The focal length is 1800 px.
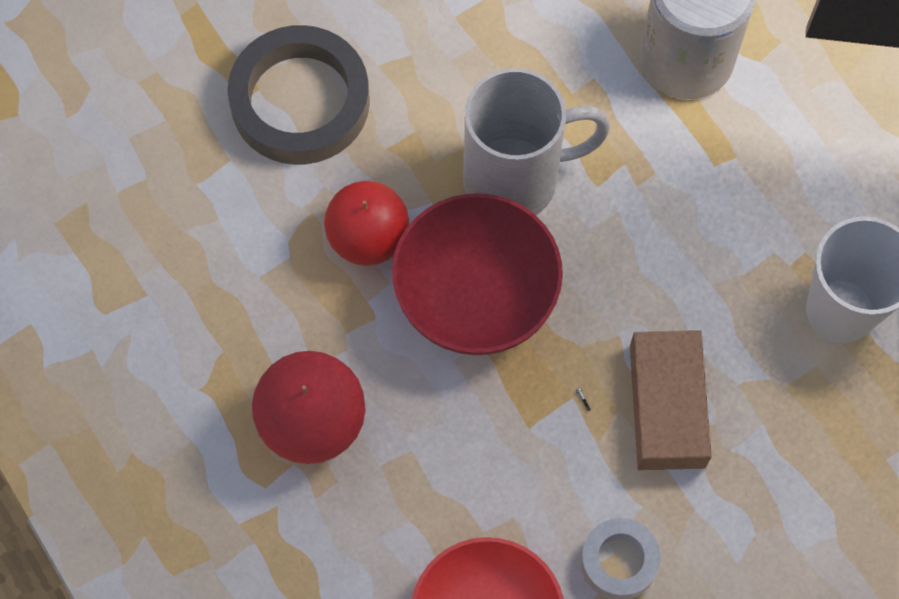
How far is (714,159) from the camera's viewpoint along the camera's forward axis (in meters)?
1.37

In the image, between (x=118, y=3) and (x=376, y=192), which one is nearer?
(x=376, y=192)

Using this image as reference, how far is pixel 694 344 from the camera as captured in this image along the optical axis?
128.3cm

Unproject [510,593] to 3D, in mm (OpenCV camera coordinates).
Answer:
(43, 205, 1249)

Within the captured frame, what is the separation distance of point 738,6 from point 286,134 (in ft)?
1.14

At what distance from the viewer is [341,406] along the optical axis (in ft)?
4.04

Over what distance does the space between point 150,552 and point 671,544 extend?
36.7cm

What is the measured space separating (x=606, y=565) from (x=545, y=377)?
0.473 feet

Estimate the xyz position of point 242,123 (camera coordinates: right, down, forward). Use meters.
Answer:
(-0.156, -0.133, 1.351)

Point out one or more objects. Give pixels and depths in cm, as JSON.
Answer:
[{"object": "cup", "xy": [855, 278], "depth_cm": 132.2}]

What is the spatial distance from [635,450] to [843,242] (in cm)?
20.9

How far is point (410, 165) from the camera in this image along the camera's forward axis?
1366 millimetres

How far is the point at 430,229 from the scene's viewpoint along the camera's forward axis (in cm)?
131.5

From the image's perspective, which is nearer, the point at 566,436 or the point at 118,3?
the point at 566,436

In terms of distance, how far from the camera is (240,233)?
1.35 metres

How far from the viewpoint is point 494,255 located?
1.33 m

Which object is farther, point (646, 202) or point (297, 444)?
point (646, 202)

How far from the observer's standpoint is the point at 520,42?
140.3cm
